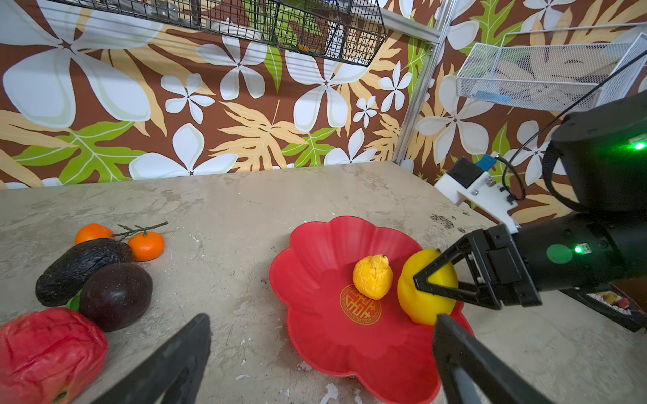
- To check whether a tray fits between them, you run a ruler from the dark round fruit at (118, 291) toward the gold emblem. Which way in the picture does it point, left or right? Answer in JSON.
- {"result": "right"}
- From the camera's view, is it untrue that the dark round fruit at (118, 291) is not to the right of the wrinkled yellow fruit at (371, 274)? Answer in JSON.
- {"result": "no"}
- What sign is the lemon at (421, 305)'s horizontal offset from centre if rightward counts as positive, negative or positive? Answer in JSON.
- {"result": "positive"}
- Which way should the lemon slide to get closer to the centre of the photo, left or right? Answer in JSON.
- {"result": "left"}
